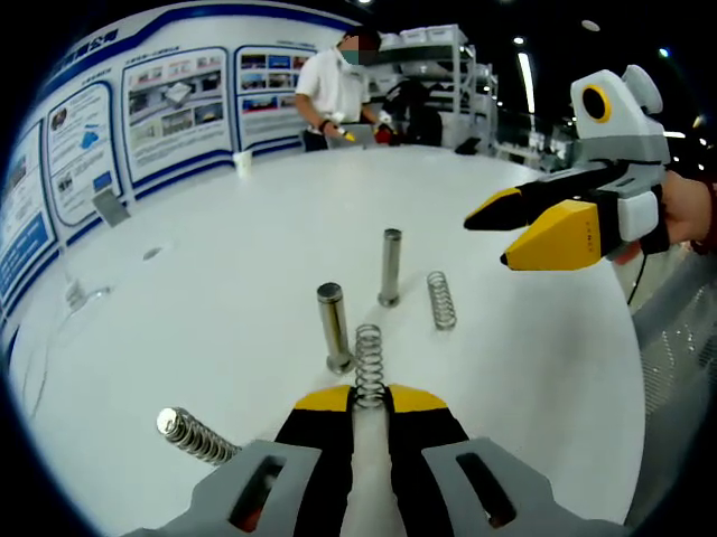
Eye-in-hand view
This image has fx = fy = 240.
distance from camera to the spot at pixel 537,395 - 10.3 centimeters
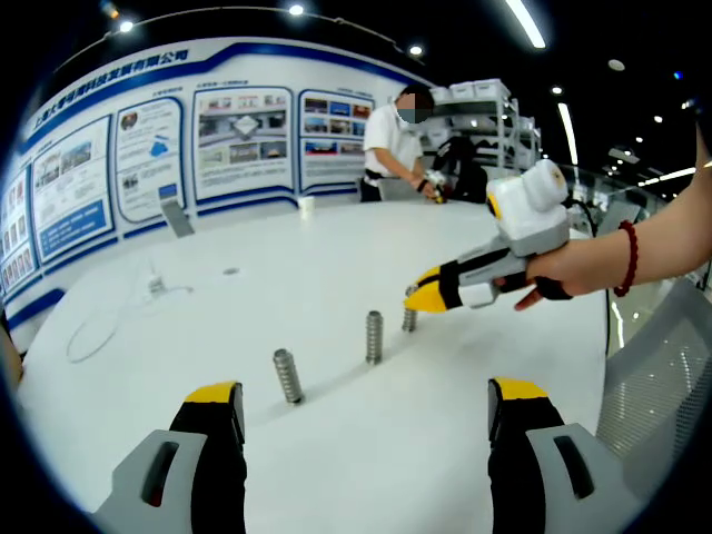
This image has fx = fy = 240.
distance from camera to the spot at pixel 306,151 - 208.6 centimeters
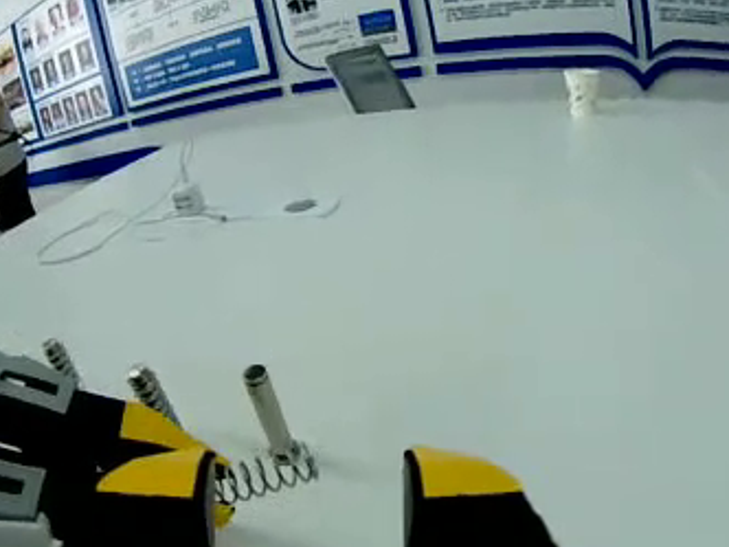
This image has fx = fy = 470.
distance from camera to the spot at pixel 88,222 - 66.9 centimeters
